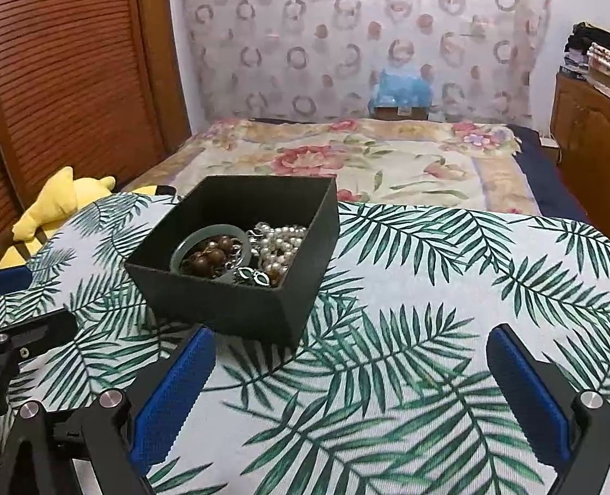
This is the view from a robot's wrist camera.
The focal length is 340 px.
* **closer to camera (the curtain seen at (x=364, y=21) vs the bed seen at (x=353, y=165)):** the bed
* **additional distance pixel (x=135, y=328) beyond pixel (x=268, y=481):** 0.098 m
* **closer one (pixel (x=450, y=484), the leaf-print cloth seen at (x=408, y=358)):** pixel (x=450, y=484)
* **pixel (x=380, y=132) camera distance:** 1.249 m
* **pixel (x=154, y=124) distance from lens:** 1.274 m
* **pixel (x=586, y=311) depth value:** 0.182 m
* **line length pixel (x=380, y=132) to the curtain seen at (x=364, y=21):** 0.950 m
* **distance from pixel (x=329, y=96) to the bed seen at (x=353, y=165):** 1.131 m
